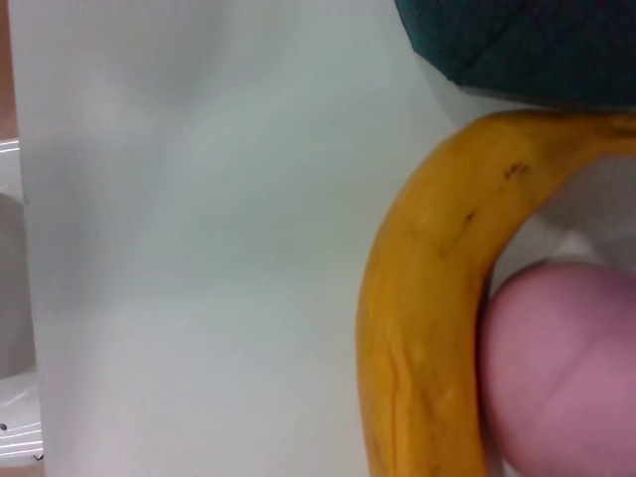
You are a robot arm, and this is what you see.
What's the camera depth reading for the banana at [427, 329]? around 17.0 cm
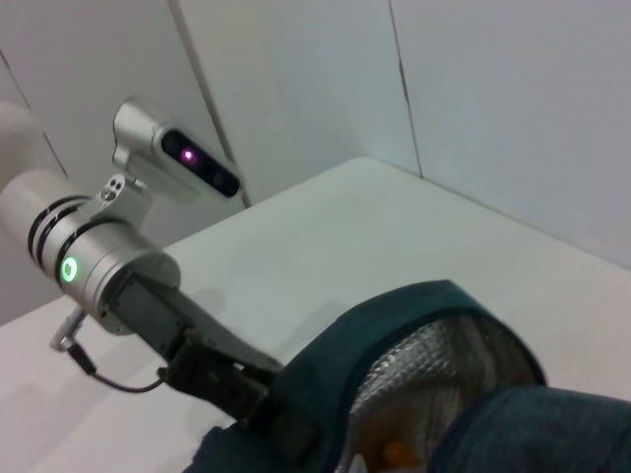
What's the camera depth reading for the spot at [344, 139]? around 87.7 cm
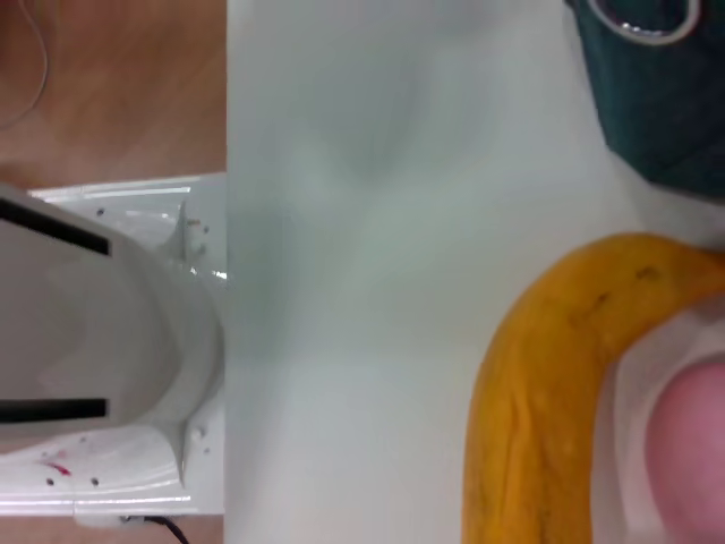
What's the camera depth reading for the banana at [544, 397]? around 20.9 cm
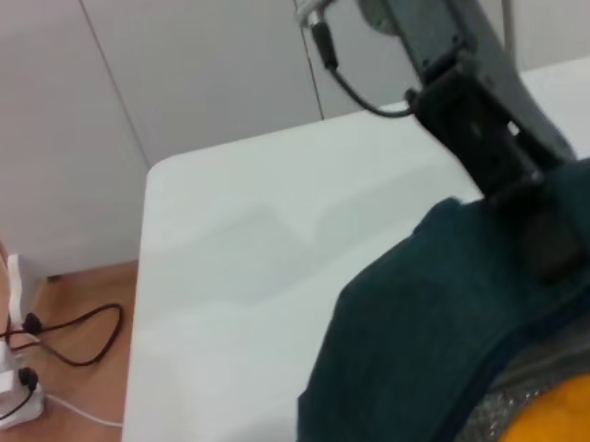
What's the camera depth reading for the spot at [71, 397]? around 164.4 cm
